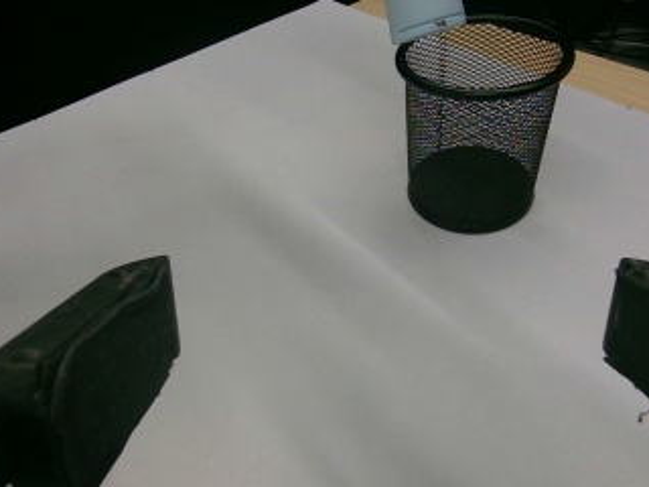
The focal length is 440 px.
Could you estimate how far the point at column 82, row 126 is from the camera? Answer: 17.1 inches
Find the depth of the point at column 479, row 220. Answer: 10.3 inches
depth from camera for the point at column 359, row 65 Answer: 17.1 inches
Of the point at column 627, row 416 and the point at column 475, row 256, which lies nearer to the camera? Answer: the point at column 627, row 416
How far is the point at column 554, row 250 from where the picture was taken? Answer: 9.8 inches
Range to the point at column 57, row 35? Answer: 23.6 inches
